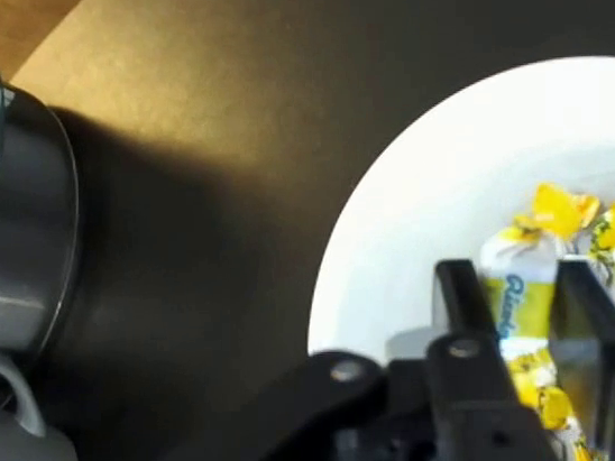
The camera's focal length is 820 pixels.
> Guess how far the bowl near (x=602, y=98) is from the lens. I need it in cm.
about 23.9 centimetres
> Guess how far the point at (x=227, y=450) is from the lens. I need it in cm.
about 10.3 centimetres
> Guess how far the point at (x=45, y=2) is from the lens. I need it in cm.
about 216.0 centimetres
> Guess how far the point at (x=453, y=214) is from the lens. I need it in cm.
about 27.8 centimetres
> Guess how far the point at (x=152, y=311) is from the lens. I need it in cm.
about 46.1 centimetres
